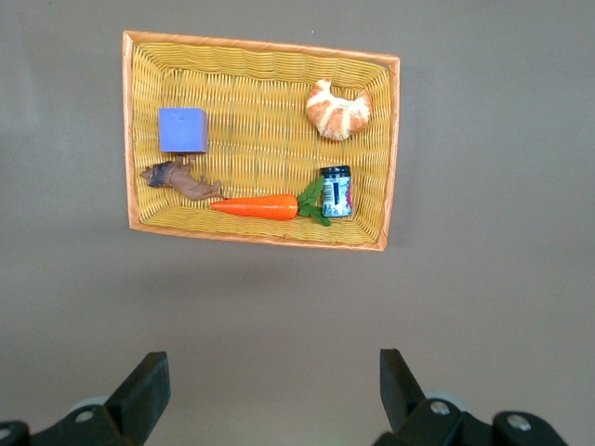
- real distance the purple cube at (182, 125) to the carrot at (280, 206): 19 cm
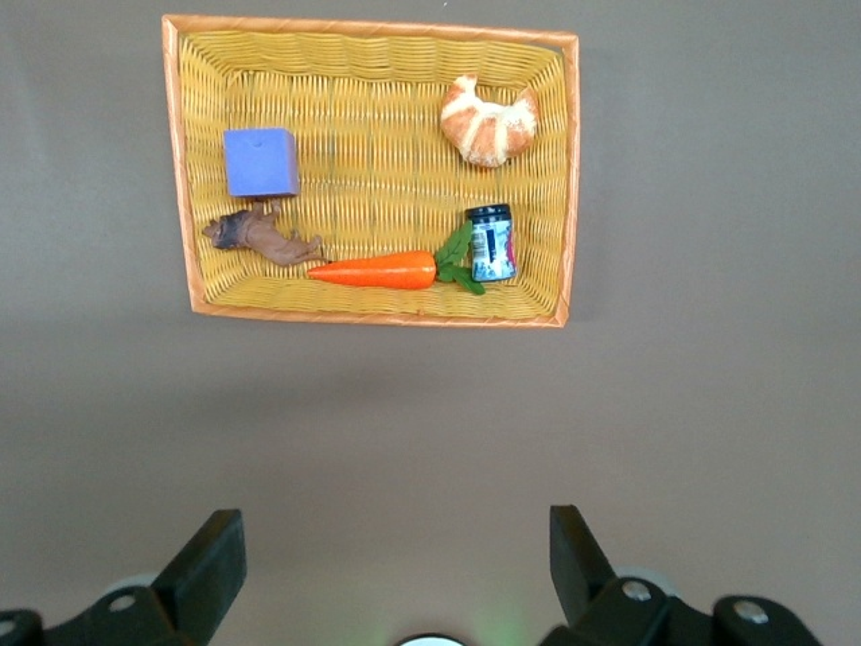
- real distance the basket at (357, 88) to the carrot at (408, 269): 20 cm
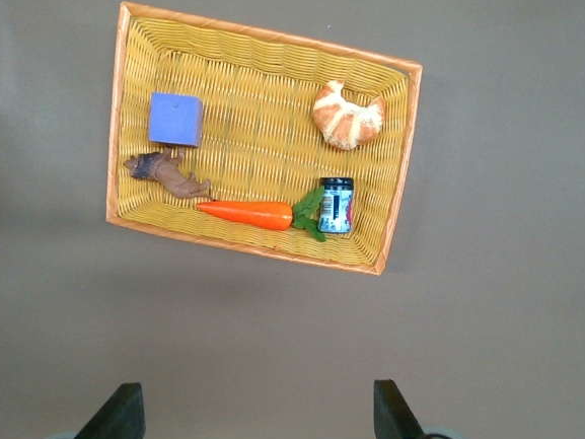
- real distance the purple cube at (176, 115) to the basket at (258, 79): 13 cm
